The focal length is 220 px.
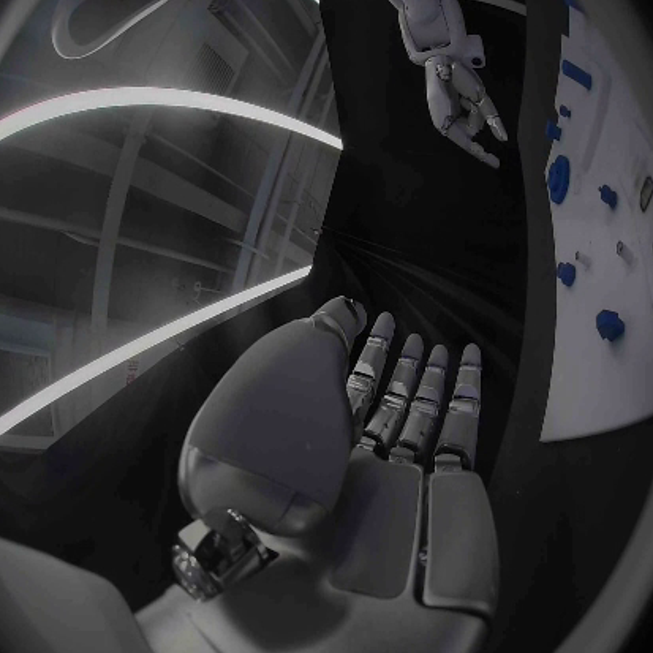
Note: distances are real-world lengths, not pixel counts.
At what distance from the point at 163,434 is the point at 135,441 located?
0.302 ft

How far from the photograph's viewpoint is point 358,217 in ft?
4.279

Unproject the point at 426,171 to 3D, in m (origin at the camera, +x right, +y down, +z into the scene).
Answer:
(0.544, -0.654, 0.982)

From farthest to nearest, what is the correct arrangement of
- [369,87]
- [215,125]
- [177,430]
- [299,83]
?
[299,83]
[215,125]
[369,87]
[177,430]

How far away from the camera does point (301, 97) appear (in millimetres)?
2170

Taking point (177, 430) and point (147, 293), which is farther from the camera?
point (147, 293)

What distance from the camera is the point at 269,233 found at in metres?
2.613

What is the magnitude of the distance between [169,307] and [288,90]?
8.201ft

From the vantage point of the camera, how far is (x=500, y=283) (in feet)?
2.823

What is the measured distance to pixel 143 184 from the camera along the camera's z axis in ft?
3.932

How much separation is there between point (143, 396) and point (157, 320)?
1803 millimetres

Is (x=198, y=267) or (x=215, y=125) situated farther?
(x=198, y=267)

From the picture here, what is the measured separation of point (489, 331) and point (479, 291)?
0.615 feet

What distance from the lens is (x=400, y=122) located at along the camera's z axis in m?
0.937

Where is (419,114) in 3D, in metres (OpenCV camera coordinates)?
(0.490, -0.846, 0.839)

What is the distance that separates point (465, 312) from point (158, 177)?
2.264 meters

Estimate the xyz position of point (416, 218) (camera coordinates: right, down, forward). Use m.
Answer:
(0.504, -0.470, 1.090)

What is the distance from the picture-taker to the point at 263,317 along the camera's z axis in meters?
1.048

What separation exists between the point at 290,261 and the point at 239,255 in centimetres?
84.9

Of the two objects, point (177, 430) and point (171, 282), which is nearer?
point (177, 430)

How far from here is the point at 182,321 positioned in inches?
47.30

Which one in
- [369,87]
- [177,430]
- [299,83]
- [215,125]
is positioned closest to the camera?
[177,430]

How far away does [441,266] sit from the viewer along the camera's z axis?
3.424ft
